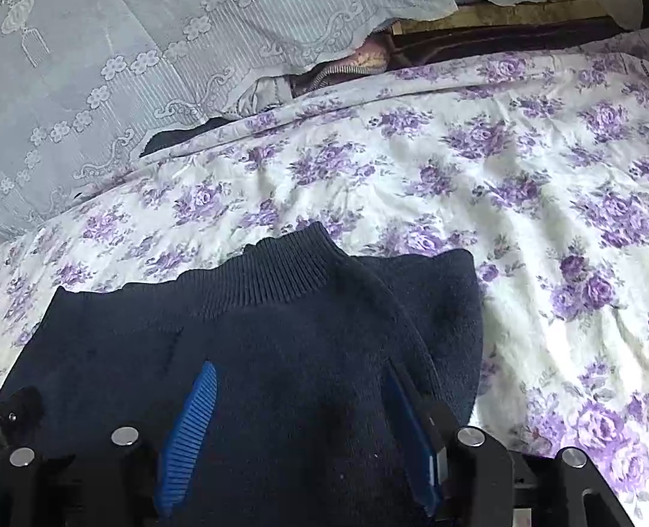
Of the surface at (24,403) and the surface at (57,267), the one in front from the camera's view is the surface at (24,403).
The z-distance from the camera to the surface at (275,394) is 16.0 cm.
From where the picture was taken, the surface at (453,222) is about 25.4 cm away.
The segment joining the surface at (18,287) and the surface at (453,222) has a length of 55.0 cm.
